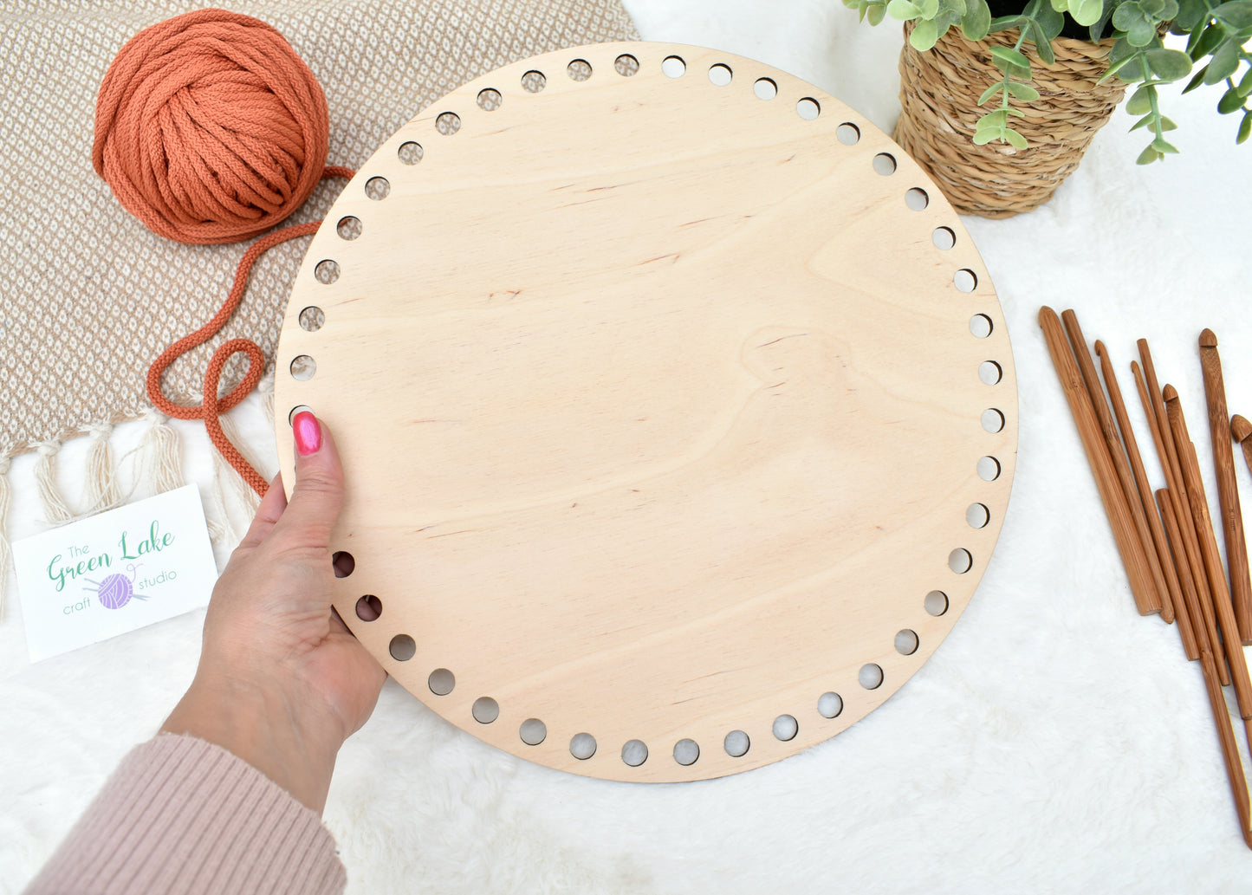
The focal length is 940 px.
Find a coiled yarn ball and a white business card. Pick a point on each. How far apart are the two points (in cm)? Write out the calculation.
Coiled yarn ball: at (210, 126), depth ≈ 39.9 cm
White business card: at (115, 572), depth ≈ 42.0 cm
Gap across the image ≈ 19.8 cm
Depth gap = 42.0 - 39.9 = 2.1 cm
Total distance = √(gap across the image² + depth gap²) = √(19.8² + 2.1²) = 19.9 cm
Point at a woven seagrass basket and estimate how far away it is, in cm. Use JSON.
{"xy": [1041, 126], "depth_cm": 40.1}
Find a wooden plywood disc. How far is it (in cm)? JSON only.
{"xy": [651, 408], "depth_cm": 38.6}
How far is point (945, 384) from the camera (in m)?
0.397
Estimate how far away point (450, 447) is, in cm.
37.5
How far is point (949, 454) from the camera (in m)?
0.394
